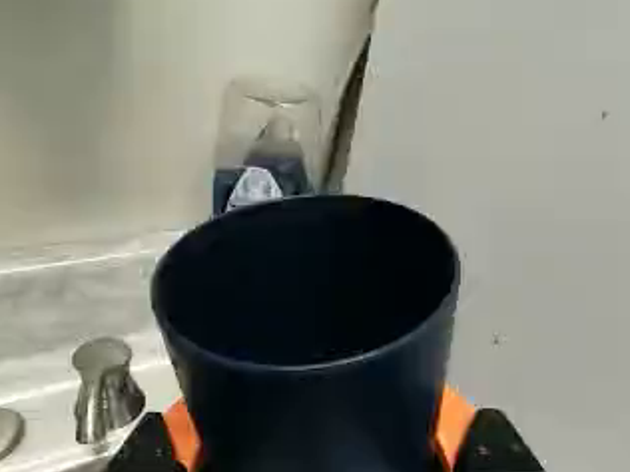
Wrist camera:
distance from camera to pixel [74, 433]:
0.36 m.
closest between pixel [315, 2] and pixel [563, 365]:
Pixel [563, 365].
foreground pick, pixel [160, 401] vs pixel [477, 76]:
Pixel [477, 76].
